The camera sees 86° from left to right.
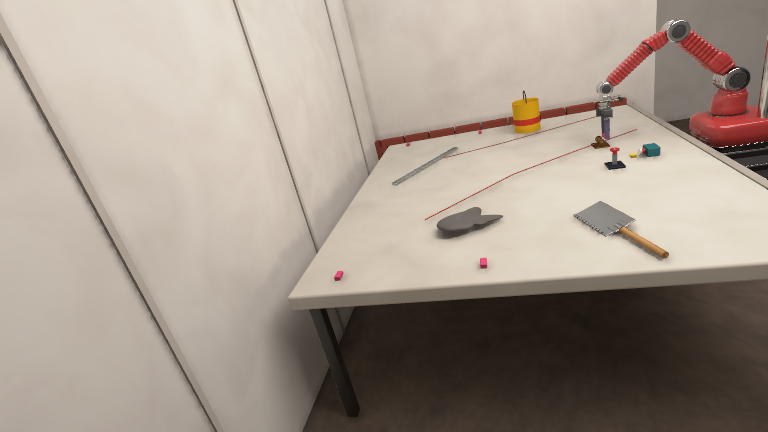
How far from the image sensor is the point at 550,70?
10.967ft

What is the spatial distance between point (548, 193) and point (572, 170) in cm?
31.3

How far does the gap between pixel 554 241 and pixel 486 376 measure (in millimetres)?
831

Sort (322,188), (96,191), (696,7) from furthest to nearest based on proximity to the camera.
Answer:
1. (696,7)
2. (322,188)
3. (96,191)

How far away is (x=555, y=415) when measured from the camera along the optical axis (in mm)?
1780

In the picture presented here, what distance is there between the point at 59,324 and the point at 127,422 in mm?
344

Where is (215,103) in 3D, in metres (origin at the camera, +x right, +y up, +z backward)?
(-0.680, 0.454, -1.670)

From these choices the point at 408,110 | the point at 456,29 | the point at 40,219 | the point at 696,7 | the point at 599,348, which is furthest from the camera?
the point at 696,7

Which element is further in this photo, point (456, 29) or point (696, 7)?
point (696, 7)

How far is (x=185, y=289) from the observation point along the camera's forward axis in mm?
1396

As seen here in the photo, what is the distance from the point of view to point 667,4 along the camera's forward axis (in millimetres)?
4365

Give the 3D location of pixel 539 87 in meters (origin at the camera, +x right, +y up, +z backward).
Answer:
(1.282, 1.060, -3.413)

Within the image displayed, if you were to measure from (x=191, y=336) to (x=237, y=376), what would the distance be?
0.30 meters

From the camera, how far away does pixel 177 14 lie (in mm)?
1520

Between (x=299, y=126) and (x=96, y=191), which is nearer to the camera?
(x=96, y=191)

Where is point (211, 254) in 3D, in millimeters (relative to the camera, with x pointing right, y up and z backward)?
(-642, -143, -1540)

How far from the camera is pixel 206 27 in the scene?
1.67 metres

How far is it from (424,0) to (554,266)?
265.1 cm

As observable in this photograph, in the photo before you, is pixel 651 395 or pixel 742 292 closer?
pixel 651 395

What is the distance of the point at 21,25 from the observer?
99.6 cm

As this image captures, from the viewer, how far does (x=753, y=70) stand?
4464 mm

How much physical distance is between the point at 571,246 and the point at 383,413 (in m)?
1.18

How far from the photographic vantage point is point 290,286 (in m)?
2.06
